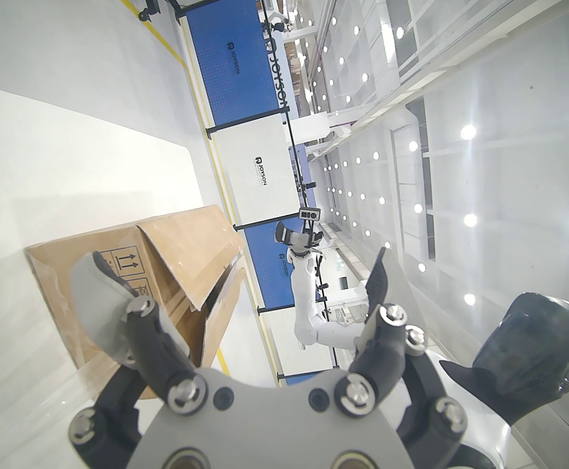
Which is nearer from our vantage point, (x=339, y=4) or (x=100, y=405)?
(x=100, y=405)

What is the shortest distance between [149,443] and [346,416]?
0.048 meters

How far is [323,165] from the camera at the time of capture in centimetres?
764.8

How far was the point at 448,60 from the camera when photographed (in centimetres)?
343.9

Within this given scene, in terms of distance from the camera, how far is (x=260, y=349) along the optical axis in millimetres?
3409

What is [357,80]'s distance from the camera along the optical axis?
5956 millimetres

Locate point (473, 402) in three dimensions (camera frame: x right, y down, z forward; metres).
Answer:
(0.359, 0.317, 0.395)

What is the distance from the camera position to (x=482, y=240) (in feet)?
12.967

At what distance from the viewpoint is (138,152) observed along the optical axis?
1.662ft

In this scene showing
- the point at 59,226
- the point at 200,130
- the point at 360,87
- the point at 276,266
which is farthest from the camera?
the point at 360,87

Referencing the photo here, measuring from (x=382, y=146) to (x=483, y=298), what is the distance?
13.771ft

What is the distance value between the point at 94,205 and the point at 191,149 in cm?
230.7

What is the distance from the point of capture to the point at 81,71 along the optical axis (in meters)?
1.068

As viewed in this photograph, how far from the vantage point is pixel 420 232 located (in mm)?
5329

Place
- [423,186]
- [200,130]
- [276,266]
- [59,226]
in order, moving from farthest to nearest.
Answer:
[423,186]
[276,266]
[200,130]
[59,226]

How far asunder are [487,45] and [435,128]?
4.918ft

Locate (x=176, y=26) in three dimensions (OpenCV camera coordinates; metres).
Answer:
(-1.328, -2.579, 2.602)

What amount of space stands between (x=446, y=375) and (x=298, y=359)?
385.6cm

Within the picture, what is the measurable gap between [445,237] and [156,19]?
228.74 inches

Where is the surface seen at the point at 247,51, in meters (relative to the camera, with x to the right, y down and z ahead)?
(-0.457, -2.311, 2.764)

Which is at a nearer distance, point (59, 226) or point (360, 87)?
point (59, 226)

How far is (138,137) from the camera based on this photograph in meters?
0.516

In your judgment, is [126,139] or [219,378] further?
[126,139]
